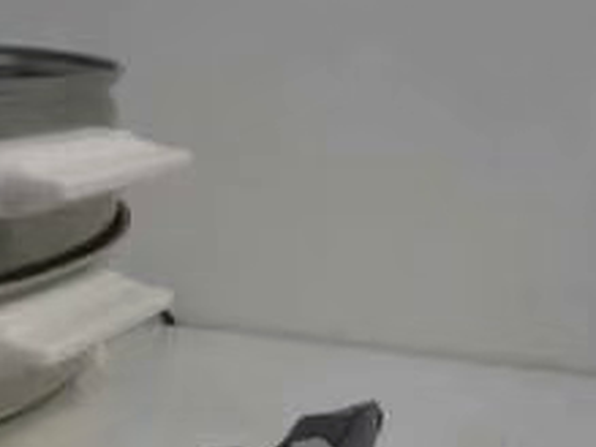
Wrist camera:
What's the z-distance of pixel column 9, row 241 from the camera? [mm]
357 mm
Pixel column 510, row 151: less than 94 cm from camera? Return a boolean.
true
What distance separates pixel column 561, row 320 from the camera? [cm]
63.4 cm
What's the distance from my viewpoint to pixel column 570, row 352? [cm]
63.7 cm
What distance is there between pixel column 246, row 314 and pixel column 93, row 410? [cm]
30.5 cm
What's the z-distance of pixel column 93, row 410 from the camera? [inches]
17.1 in
